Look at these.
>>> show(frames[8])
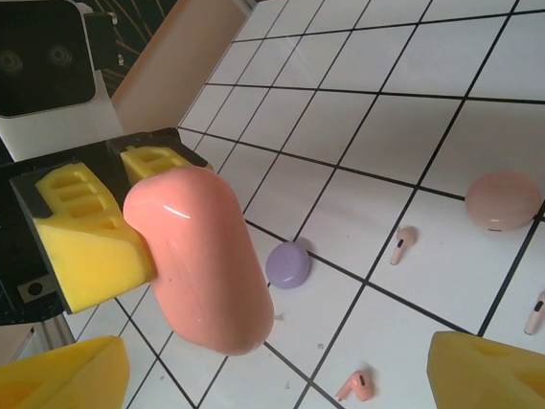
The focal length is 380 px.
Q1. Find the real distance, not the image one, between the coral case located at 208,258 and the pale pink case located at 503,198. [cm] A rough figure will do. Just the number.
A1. 26

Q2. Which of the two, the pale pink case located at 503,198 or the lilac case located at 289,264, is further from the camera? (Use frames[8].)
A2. lilac case

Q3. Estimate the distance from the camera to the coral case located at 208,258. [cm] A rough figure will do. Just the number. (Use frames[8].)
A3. 10

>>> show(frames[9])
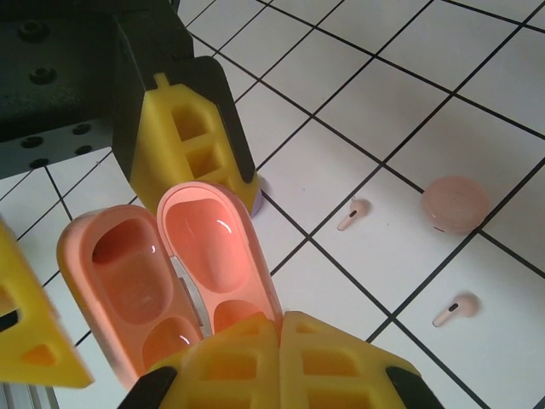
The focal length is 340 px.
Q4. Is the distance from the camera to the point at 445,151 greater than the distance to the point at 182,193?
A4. Yes.

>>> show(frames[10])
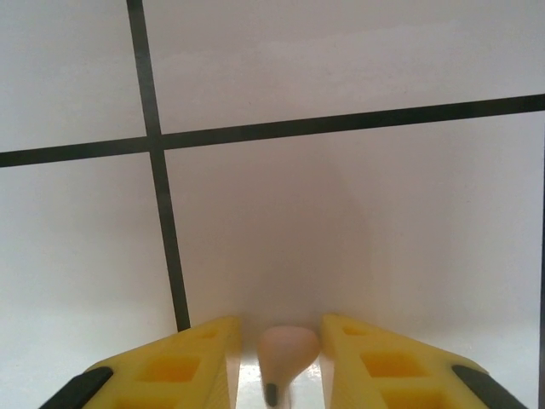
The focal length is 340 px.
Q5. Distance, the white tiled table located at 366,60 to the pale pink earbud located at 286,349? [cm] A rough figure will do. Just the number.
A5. 8

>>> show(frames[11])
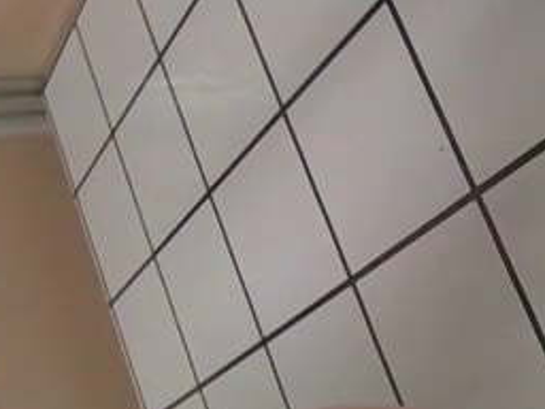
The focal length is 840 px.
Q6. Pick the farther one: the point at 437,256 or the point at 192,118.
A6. point at 192,118

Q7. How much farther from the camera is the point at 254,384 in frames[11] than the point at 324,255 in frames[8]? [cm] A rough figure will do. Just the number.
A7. 14

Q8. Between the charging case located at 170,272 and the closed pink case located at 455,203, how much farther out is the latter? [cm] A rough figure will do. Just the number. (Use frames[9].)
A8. 17

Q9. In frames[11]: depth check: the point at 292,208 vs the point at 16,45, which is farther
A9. point at 16,45

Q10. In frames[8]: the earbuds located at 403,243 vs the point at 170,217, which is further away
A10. earbuds located at 403,243

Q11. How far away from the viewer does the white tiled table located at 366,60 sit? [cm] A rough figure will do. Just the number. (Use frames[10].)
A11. 8

